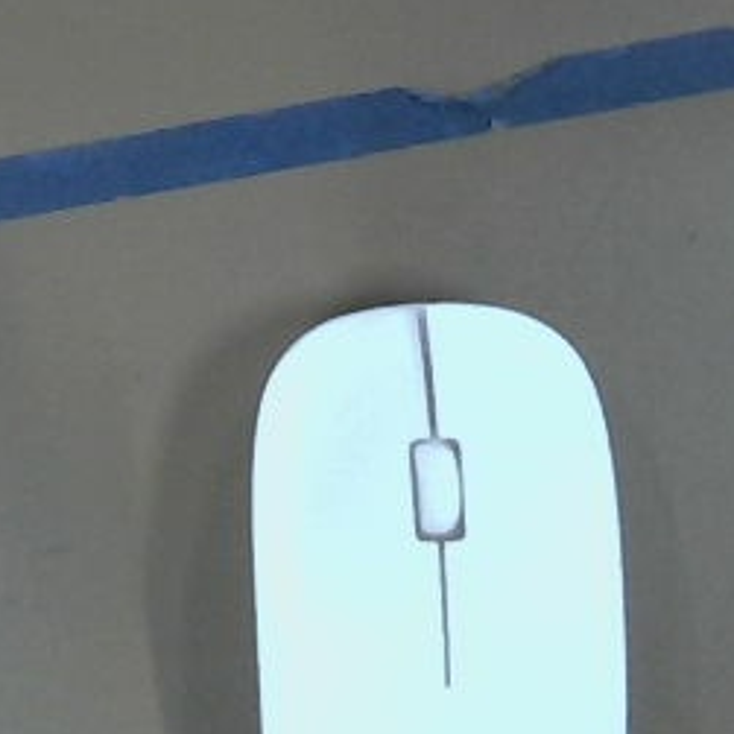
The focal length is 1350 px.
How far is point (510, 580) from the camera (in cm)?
20.6
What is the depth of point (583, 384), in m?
0.208
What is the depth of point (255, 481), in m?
0.206
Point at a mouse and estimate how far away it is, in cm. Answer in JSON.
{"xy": [437, 516], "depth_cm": 20.5}
